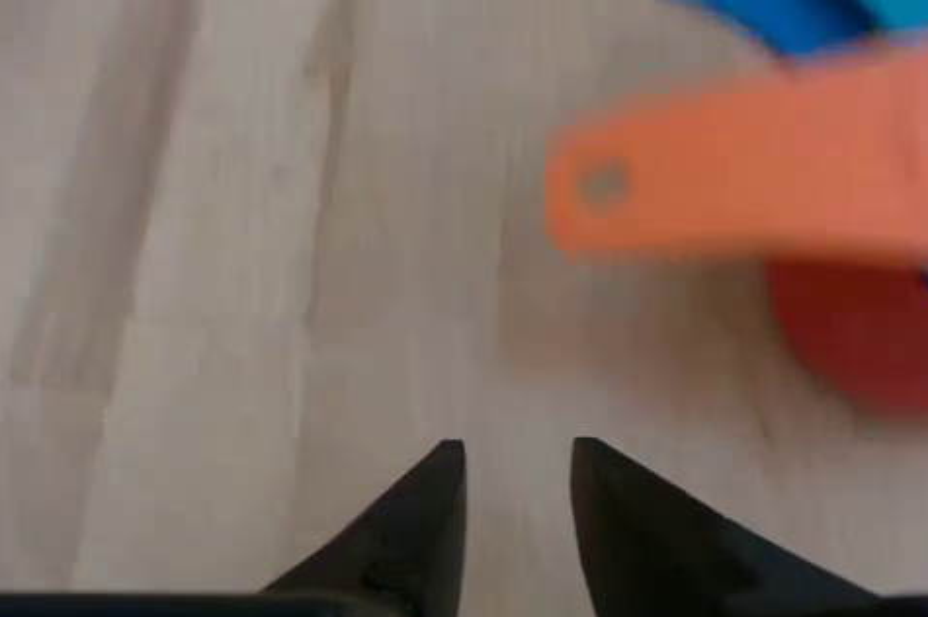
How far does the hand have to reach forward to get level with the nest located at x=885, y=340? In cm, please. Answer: 2.5
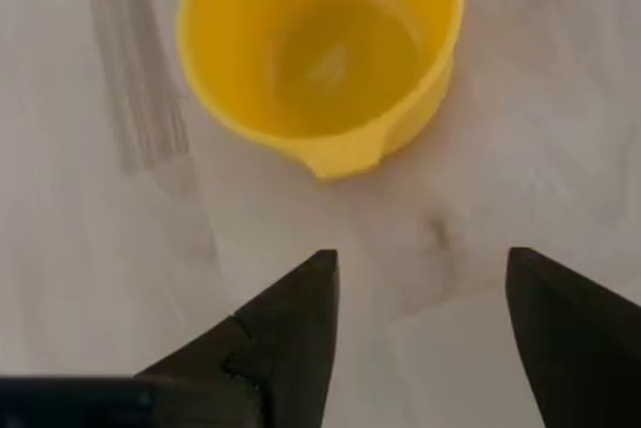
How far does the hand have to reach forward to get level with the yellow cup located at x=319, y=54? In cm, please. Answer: 8.5
